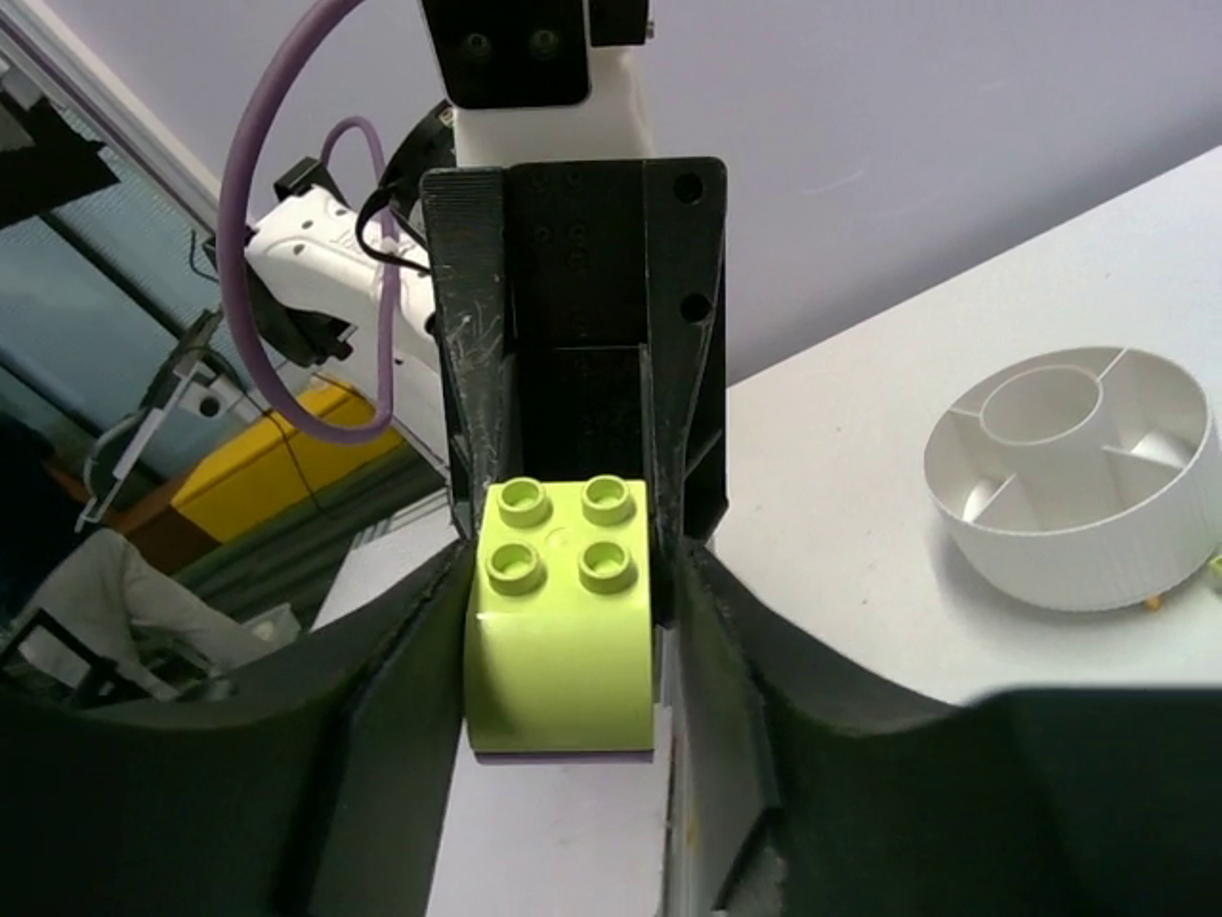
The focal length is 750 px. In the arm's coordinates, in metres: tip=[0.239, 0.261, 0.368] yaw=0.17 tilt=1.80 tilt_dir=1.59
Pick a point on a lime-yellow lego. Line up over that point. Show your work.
Lime-yellow lego: pixel (558, 621)
Where the gripper would land: below the picture
Offset right in the picture ≈ 0.000 m
Offset up in the picture ≈ -0.023 m, ignoring height (the point only appears above the landing spot because of the viewpoint)
Picture right, in the arm's axes = (cos(yaw), sin(yaw)) = (cos(0.17), sin(0.17)) = (0.986, 0.169)
Picture up, in the arm's axes = (-sin(yaw), cos(yaw)) = (-0.169, 0.986)
Move = offset right × picture right + offset up × picture up = 0.000 × (0.986, 0.169) + (-0.023) × (-0.169, 0.986) = (0.004, -0.023) m
New position = tip + move = (0.239, 0.261) + (0.004, -0.023) = (0.243, 0.238) m
Distance to move = √(0.004² + (-0.023)²) = 0.023 m
Lined up before moving (within 0.02 m)? 0.023 ≥ 0.02, so no
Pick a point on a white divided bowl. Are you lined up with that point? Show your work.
White divided bowl: pixel (1075, 467)
Where the gripper would land: below the picture
Offset right in the picture ≈ 0.149 m
Offset up in the picture ≈ 0.218 m
Picture right, in the arm's axes = (cos(yaw), sin(yaw)) = (cos(0.17), sin(0.17)) = (0.986, 0.169)
Picture up, in the arm's axes = (-sin(yaw), cos(yaw)) = (-0.169, 0.986)
Move = offset right × picture right + offset up × picture up = 0.149 × (0.986, 0.169) + 0.218 × (-0.169, 0.986) = (0.110, 0.240) m
New position = tip + move = (0.239, 0.261) + (0.110, 0.240) = (0.349, 0.501) m
Distance to move = √(0.110² + 0.240²) = 0.264 m
Lined up (within 0.02 m)? 0.264 ≥ 0.02, so no
